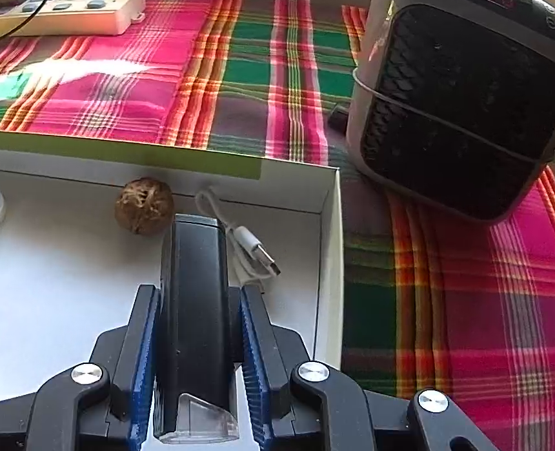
the depth at point 71,262? I need it in cm.
Approximately 18 centimeters.
How far into the scene is point 68,68, counting from the camera? I need it in cm.
The depth is 27 centimeters.
What's the distance to point 39,257 from the camera position? I need it in cm.
Depth: 18 centimeters.
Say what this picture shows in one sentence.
Gripper jaws are holding a black, oblong object over a white box that contains a walnut and a white cable, on a plaid cloth.
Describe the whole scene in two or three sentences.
A brightly coloured plaid cloth covers the surface, with a shallow white box on it holding a walnut and a coiled white cable. Your two jaws are gripping a glossy black oblong object with a clear end above the box. A dark, rounded object with a textured front stands at the upper right, and part of a pale power strip shows at the upper left.
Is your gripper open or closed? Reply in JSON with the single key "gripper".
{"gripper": "closed"}
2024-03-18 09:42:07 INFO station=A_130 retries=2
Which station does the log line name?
The log line names station A_130.
The plaid worktop at 486,313 closer than 9 centimeters to the lens? Write 1 for yes and 0 for no.
0
